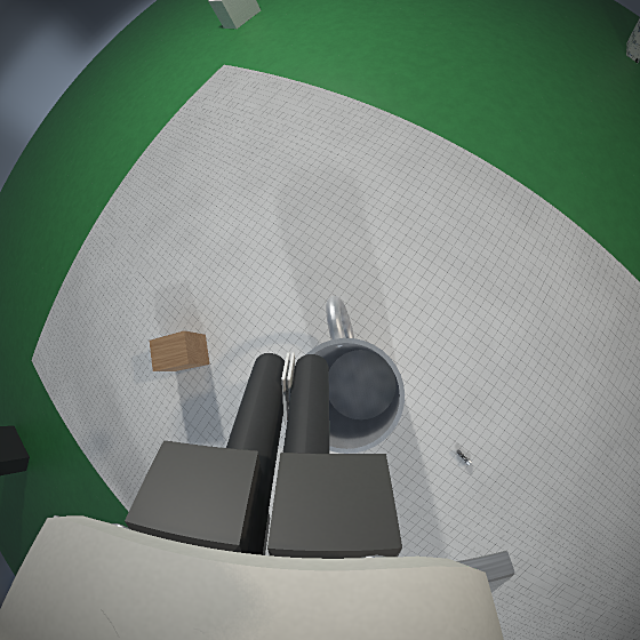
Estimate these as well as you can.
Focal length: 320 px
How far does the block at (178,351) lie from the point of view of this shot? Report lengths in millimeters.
292 mm.
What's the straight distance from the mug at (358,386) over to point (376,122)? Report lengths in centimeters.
29.5 cm.
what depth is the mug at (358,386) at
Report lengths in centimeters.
28.7 cm.
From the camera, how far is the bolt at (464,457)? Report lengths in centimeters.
25.6 cm.
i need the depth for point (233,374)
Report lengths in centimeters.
31.9 cm.
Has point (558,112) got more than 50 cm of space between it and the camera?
Yes.
